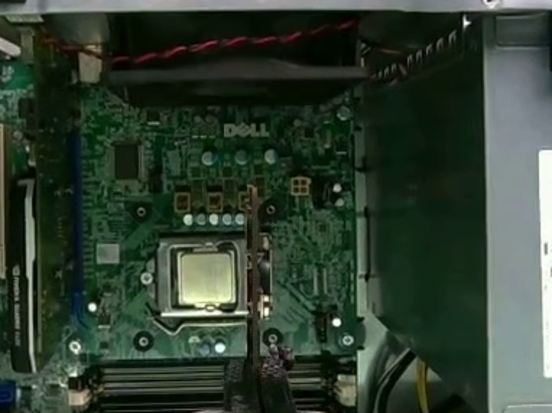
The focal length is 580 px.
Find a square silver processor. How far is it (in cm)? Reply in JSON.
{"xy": [200, 267], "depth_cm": 32.8}
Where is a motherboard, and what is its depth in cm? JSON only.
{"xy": [94, 266], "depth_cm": 33.2}
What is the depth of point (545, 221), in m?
0.194
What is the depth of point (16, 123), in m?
0.331
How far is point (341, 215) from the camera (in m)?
0.336
